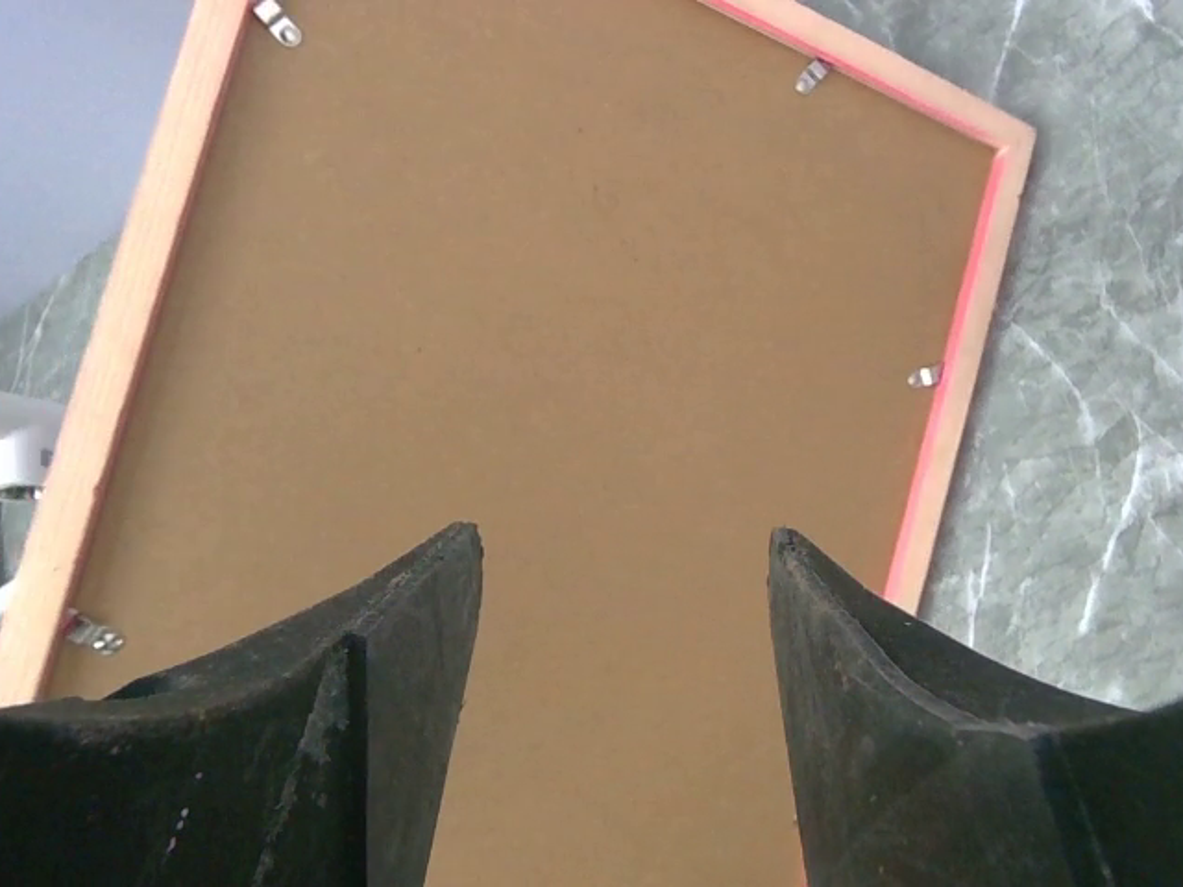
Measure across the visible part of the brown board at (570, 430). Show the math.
True size ≈ 33.4 cm
Endpoints: (109, 286), (931, 544)
Size in the image = √((931 - 109)² + (544 - 286)²) = 862 px
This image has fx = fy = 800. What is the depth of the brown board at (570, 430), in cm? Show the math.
Distance = focal length · true size / size in the image = 800 · 33.4 / 862 = 31.0 cm
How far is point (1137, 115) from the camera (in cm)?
36.2
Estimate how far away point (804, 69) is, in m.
0.342
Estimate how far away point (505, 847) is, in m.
0.304
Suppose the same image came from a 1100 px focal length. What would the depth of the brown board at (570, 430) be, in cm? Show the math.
Distance = focal length · true size / size in the image = 1100 · 33.4 / 862 = 42.6 cm
